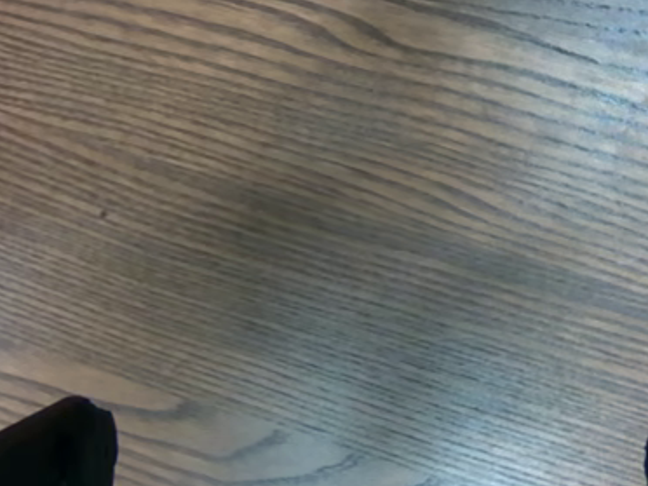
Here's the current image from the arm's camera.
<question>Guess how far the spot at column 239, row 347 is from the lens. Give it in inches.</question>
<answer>8.7 inches</answer>
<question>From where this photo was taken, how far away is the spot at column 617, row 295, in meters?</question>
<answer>0.183 meters</answer>
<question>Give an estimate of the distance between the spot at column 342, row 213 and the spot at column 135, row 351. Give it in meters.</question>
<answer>0.103 meters</answer>
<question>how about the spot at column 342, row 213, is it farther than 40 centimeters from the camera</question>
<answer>no</answer>
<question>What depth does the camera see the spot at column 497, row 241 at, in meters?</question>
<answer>0.188 meters</answer>
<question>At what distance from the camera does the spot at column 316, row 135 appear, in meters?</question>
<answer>0.196 meters</answer>
